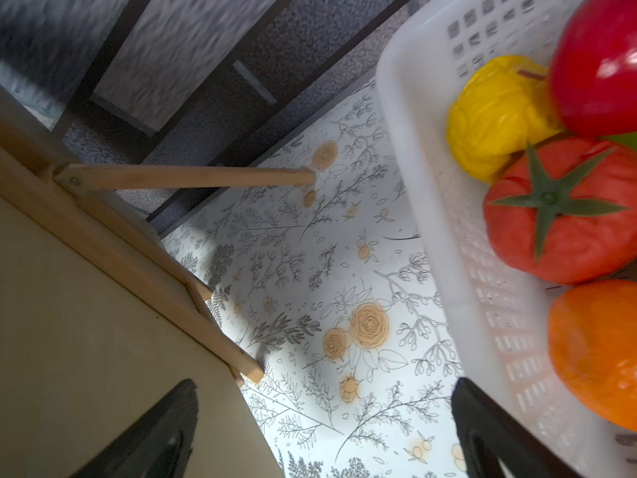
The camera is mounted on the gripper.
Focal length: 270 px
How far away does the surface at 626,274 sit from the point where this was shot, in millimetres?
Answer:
134 millimetres
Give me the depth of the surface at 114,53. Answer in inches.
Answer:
12.8 inches
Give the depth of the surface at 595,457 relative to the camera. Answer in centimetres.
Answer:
13.5 centimetres
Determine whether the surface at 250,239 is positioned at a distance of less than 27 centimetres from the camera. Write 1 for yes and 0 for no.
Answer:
0
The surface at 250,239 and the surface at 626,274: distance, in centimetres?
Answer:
35.8 centimetres
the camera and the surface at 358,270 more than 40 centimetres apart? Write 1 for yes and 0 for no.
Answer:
0
